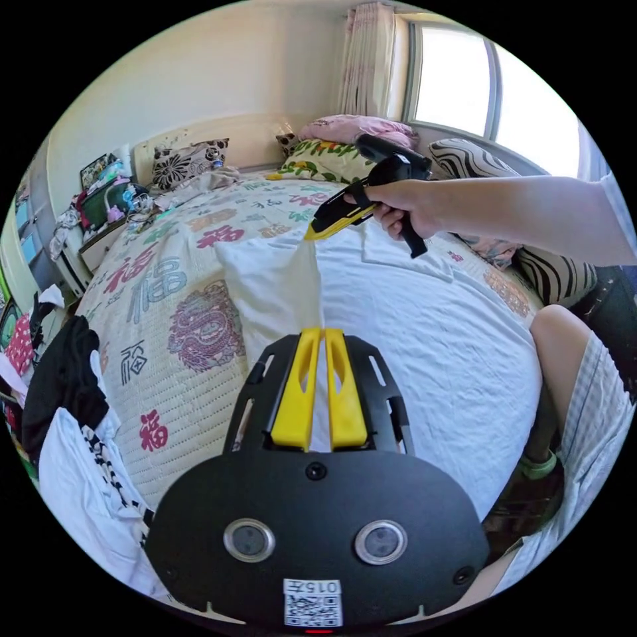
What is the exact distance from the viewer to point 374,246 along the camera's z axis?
376 millimetres

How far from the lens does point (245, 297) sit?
260 mm

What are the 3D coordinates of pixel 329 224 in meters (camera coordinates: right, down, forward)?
(0.010, -0.126, 0.214)

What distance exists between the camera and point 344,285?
0.30 meters

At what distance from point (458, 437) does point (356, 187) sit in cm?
31.6

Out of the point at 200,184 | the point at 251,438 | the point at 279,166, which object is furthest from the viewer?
the point at 279,166

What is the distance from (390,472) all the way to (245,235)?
19.71 inches

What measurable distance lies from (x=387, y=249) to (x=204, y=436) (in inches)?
17.55

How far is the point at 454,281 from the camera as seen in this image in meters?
0.34

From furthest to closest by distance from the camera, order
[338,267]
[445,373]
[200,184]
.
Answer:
[200,184] > [338,267] > [445,373]

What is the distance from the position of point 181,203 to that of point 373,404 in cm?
130.5

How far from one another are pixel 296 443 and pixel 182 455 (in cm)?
18.8

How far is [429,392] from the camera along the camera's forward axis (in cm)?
19.3

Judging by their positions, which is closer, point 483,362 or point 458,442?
point 458,442

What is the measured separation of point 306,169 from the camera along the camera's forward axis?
92.9 centimetres

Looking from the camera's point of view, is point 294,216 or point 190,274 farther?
point 294,216

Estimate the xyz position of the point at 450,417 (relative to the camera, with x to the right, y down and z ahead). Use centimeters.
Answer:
(15.3, 10.9, 17.4)

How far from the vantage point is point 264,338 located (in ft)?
0.74

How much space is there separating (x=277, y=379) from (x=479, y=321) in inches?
13.94

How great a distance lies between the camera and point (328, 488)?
4.1cm

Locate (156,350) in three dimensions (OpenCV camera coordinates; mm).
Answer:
(-239, 36, 205)

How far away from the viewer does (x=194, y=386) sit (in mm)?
186

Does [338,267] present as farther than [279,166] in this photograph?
No
